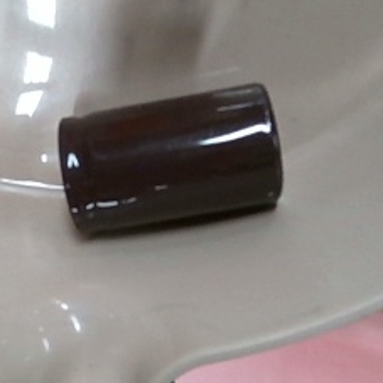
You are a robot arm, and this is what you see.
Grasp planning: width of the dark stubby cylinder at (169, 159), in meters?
about 0.032 meters

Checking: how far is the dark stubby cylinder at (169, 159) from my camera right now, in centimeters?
about 16.6 centimeters

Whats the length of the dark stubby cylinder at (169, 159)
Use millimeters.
about 55 millimeters

